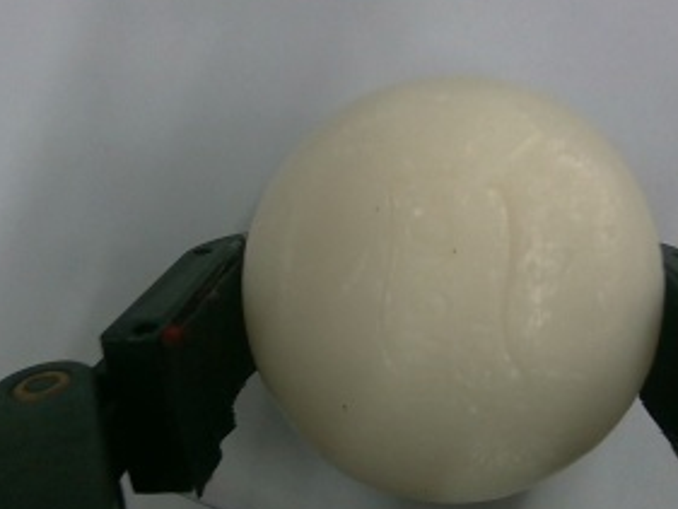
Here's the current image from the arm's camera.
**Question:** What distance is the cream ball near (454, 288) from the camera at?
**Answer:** approximately 2.6in

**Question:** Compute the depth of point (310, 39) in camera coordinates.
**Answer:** approximately 4.6in

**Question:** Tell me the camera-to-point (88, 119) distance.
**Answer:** approximately 4.9in

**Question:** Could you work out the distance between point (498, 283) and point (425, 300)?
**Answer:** approximately 0.4in

